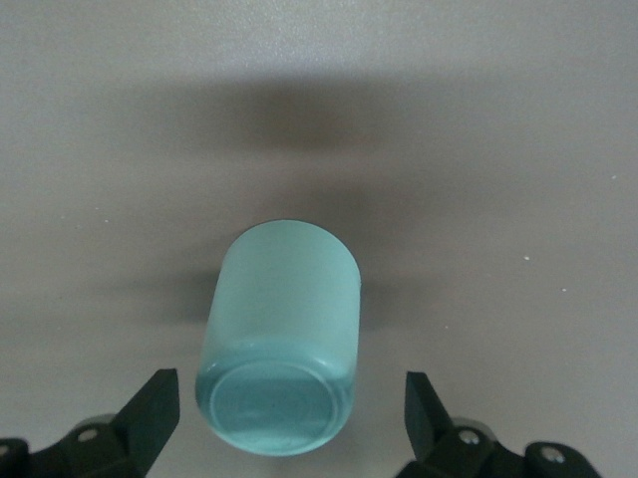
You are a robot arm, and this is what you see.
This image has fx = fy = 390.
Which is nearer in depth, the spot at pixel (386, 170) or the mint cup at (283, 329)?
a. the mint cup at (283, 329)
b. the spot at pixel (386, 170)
a. the mint cup at (283, 329)
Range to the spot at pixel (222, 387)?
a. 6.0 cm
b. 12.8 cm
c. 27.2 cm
b. 12.8 cm
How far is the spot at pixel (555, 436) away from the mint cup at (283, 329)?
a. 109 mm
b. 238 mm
b. 238 mm
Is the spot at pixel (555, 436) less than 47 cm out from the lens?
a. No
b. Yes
b. Yes
